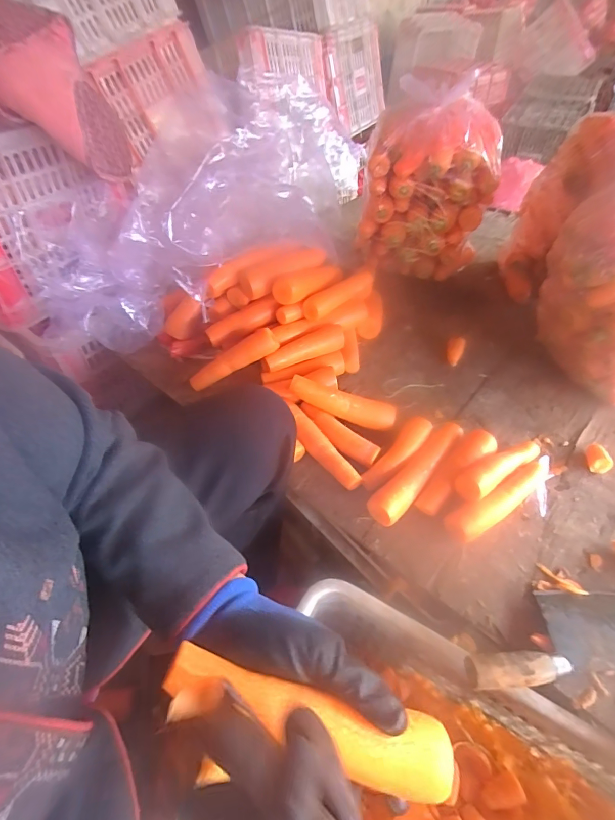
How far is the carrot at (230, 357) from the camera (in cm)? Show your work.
Opposite edges: (190, 386), (274, 335)
Physical span ≈ 16.8 cm
Span in pixels = √((274 − 190)² + (386 − 335)²) = 98 px
Focal length ≈ 400 px
Distance from the camera = focal length × physical span / span in pixels = 400 × 16.8 / 98 = 68.6 cm
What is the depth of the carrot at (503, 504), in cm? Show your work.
Opposite edges: (447, 529), (548, 461)
Physical span ≈ 16.1 cm
Span in pixels = √((548 − 447)² + (529 − 461)²) = 122 px
Distance from the camera = focal length × physical span / span in pixels = 400 × 16.1 / 122 = 52.8 cm
